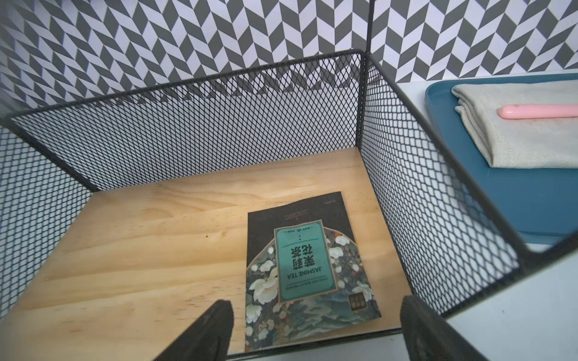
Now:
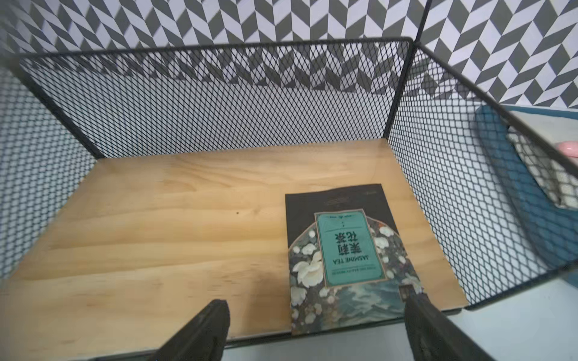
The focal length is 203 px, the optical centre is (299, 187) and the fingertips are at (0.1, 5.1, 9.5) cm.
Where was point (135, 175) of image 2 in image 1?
[122, 205]
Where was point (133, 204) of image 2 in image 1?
[117, 233]
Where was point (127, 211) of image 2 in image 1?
[112, 240]
